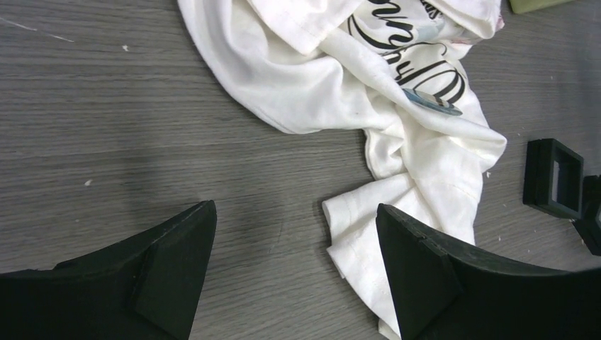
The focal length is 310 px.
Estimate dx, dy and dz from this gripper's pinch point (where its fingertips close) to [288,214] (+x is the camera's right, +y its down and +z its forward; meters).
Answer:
(-0.005, 0.010, 0.046)

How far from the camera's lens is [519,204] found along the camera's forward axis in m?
0.31

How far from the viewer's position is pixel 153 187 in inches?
6.38

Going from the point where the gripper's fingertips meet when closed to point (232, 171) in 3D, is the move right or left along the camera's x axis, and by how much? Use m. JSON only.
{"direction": "left", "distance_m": 0.037}

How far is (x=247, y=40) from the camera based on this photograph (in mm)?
169

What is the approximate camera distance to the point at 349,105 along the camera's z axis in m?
0.20

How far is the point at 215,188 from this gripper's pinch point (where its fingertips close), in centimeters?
5.4

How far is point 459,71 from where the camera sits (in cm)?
23.2

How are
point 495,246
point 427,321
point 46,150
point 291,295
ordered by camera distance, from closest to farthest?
point 427,321
point 46,150
point 291,295
point 495,246

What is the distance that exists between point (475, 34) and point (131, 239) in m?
0.22

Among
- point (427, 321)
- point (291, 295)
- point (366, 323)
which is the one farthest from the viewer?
point (366, 323)

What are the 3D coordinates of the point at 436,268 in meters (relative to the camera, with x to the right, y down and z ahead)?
(0.037, 0.027, 0.084)

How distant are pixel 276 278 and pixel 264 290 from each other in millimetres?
10

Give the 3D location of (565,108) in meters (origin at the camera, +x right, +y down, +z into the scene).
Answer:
(0.317, -0.075, 0.363)

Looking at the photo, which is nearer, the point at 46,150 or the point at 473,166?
the point at 46,150

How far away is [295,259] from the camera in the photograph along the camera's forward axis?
195mm

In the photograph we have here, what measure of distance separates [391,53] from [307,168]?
105mm

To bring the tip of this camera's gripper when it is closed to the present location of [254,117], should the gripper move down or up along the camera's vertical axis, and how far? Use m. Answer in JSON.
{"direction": "up", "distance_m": 0.051}

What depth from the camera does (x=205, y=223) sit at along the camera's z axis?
0.426 feet

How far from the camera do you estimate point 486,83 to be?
0.30m

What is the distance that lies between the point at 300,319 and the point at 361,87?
0.508 ft

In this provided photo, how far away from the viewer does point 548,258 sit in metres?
0.32

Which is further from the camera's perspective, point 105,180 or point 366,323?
point 366,323

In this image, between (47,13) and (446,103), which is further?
(446,103)

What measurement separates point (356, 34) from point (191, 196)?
0.14 meters

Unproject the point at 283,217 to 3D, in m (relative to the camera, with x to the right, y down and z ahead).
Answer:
(-0.010, 0.030, 0.193)

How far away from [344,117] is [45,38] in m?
0.16
